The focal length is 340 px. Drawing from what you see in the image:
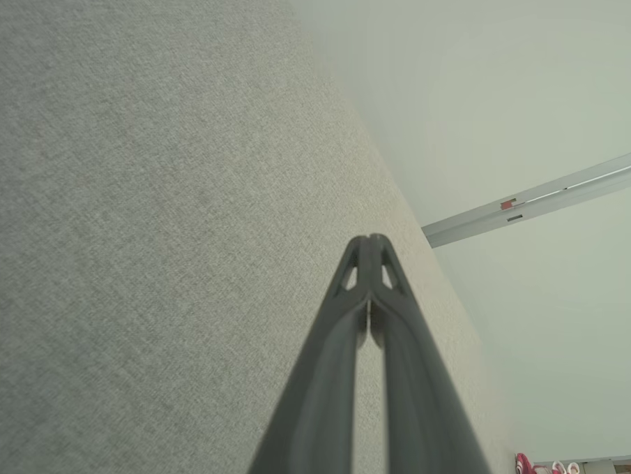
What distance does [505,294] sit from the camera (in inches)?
34.24

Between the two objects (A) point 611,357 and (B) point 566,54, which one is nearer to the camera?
(B) point 566,54

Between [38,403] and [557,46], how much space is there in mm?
785

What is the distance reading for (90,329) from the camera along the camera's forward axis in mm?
149

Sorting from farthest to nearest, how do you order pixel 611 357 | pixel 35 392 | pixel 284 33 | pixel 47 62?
pixel 611 357 > pixel 284 33 > pixel 47 62 > pixel 35 392

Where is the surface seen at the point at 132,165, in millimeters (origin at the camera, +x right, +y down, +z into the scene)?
(-90, -36, 178)

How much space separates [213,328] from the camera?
0.611ft

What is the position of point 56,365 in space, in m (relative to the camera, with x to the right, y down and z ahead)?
(-0.099, 0.049, 0.139)

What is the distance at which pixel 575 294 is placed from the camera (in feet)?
2.62

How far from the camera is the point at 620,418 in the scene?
0.97 metres

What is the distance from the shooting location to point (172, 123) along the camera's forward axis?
7.98 inches

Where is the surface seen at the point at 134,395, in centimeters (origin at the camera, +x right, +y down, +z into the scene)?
(-7.7, 6.8, 15.4)

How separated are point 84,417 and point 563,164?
0.82 m

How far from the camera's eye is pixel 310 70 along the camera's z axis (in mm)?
371

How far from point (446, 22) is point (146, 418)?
724 millimetres

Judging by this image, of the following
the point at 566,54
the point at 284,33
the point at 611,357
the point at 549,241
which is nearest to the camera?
the point at 284,33

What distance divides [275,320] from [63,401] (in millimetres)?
106

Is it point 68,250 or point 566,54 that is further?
point 566,54

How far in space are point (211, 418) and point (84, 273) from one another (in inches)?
3.53

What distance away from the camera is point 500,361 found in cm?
99.3

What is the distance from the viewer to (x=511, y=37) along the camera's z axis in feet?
1.86

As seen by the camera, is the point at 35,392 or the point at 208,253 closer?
the point at 35,392

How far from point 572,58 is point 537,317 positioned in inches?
25.94
